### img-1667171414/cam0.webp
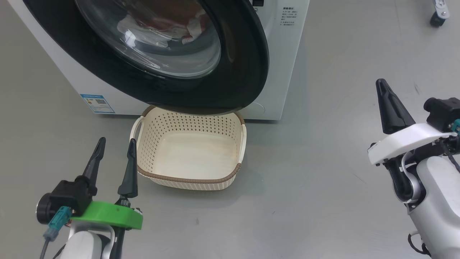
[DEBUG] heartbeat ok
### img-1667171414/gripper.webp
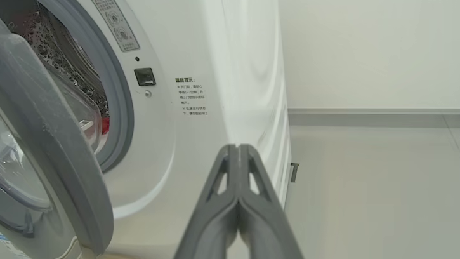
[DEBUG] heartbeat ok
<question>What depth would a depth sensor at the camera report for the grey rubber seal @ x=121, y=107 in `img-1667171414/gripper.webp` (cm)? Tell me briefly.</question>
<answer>37.5 centimetres or so.</answer>
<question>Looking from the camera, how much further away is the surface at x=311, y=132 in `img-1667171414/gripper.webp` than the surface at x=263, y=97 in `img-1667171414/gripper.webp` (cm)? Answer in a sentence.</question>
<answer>That's about 51.5 centimetres.</answer>
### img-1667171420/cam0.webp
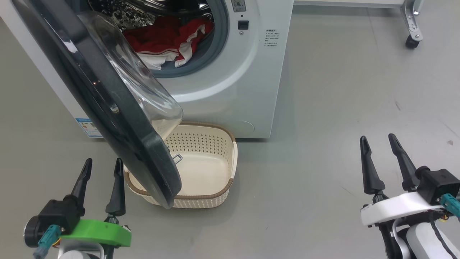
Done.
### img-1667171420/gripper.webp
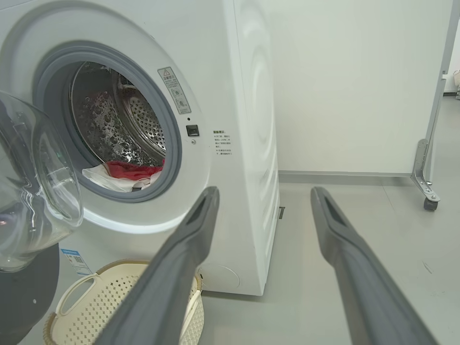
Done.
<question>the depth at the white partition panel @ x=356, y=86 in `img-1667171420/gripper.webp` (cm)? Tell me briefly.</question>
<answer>Roughly 79.8 centimetres from the viewpoint.</answer>
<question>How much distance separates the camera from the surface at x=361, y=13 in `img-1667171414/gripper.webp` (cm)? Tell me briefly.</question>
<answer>Depth: 76.5 centimetres.</answer>
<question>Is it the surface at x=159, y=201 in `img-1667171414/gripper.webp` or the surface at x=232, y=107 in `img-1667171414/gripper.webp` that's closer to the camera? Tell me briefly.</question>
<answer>The surface at x=232, y=107 in `img-1667171414/gripper.webp`, I think.</answer>
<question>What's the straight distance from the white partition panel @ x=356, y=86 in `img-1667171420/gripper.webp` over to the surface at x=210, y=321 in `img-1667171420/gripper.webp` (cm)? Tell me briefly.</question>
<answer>Approximately 85.4 centimetres.</answer>
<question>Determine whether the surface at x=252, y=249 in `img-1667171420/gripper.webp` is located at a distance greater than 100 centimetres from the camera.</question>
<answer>no</answer>
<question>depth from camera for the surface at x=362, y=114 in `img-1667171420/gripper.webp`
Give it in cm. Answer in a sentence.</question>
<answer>It's about 82.8 centimetres away.</answer>
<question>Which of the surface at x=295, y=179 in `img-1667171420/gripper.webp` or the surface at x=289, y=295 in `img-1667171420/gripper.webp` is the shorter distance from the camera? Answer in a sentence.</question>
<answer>The surface at x=289, y=295 in `img-1667171420/gripper.webp` is closer.</answer>
